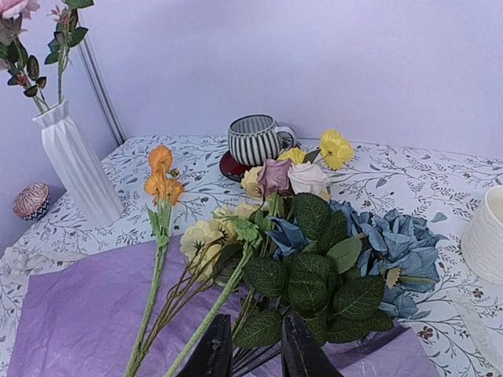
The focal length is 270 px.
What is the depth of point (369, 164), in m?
0.462
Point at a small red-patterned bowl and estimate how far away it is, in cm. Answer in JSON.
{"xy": [32, 200], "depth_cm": 52.1}
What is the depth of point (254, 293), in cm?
26.5
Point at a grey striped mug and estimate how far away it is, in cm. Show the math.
Location: (255, 137)
Edge pixels: (230, 151), (281, 126)
Size in the image = sqrt((281 - 230)^2 + (151 - 126)^2) = 57 px
Real size: about 10.2 cm
Depth = focal length * real size / size in the image = 270 * 10.2 / 57 = 48.3 cm
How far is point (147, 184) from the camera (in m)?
0.493
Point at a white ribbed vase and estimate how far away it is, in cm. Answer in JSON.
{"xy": [482, 236], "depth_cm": 22.6}
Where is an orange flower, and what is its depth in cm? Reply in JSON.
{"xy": [161, 156], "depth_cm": 51.4}
